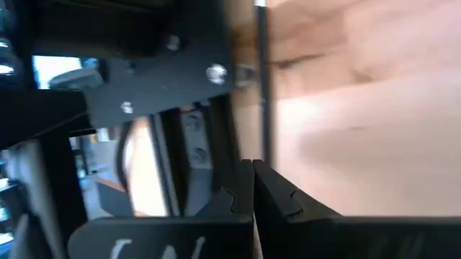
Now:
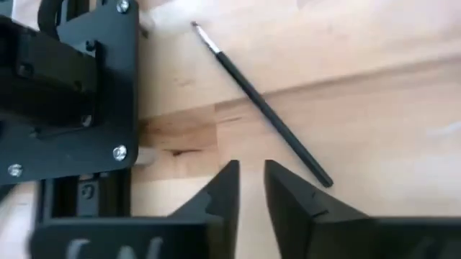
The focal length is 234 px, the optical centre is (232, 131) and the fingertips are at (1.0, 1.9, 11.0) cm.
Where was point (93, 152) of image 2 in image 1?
[189, 78]
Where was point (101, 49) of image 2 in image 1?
out of view
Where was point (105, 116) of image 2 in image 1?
[190, 34]
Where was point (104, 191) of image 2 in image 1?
[207, 121]
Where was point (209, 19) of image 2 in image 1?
out of view
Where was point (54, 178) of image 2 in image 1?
[159, 112]
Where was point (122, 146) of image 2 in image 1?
[217, 66]
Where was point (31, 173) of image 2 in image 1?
[140, 109]
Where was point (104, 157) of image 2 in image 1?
[200, 82]
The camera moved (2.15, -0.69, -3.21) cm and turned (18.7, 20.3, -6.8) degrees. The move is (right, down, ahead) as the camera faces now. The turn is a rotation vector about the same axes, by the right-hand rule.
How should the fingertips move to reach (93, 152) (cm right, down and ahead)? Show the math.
In image 1: (189, 78)
Lens distortion: small
Without the rotation = (189, 78) rotated by (-18.7, -20.3, 6.8) degrees = (98, 143)
Parallax in y = 143 − 152 = -9 px, too small to triangulate
Depth ≈ 14.9 cm
Right of the camera = (x − centre x) × depth ÷ focal length = (93 − 232) × 14.9 ÷ 234 = -8.9 cm
Down from the camera = (y − centre y) × depth ÷ focal length = (152 − 131) × 14.9 ÷ 234 = 1.3 cm
Offset = (right, down, depth) − fingertips = (-8.9, 1.3, 14.9) − (1.0, 1.9, 11.0) = (-9.9, -0.6, 3.9) cm
Is that point where the fingertips would close? no
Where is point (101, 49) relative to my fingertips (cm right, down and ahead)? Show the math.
In image 1: out of view, so can't triangulate
Depth ≈ 16.2 cm
Right of the camera ≈ -9.2 cm
Down from the camera ≈ -5.8 cm
Offset = (right, down, depth) − fingertips = (-9.2, -5.8, 16.2) − (1.0, 1.9, 11.0) = (-10.2, -7.7, 5.2) cm
Is that point where the fingertips would close? no
